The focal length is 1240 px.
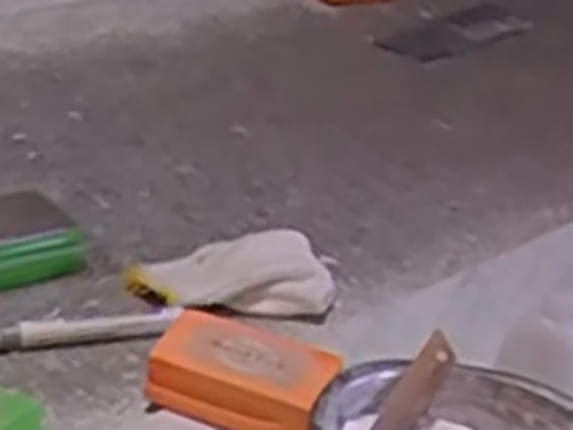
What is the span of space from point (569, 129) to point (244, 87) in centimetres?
28.2

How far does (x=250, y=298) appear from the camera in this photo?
29.74 inches

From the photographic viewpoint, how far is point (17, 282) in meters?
0.731

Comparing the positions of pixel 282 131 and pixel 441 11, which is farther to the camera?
pixel 441 11

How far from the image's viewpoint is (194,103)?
3.389 feet

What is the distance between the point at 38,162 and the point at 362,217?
0.239 m

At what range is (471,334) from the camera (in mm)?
772

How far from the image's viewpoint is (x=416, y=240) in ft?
2.929

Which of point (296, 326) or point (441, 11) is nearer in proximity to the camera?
point (296, 326)

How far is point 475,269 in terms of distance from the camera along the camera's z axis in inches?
33.91

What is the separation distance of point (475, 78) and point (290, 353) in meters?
0.592

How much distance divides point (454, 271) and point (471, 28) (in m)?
0.513

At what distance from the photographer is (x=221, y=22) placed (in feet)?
3.984

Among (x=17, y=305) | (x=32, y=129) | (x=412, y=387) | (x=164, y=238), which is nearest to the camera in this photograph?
(x=412, y=387)

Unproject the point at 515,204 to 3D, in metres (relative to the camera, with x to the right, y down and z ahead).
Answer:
(0.170, -0.007, 0.966)

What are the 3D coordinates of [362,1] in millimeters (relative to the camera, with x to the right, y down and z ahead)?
(77, -224, 1331)

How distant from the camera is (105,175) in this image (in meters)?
0.886

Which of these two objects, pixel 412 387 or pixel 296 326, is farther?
pixel 296 326

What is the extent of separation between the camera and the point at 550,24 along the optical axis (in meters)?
1.350

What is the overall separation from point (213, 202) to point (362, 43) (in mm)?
420

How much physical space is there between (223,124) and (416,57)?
0.284 meters

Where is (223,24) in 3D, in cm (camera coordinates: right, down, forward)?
(-6.2, -18.5, 121.3)

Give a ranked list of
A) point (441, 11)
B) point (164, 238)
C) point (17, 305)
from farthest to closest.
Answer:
point (441, 11) > point (164, 238) > point (17, 305)
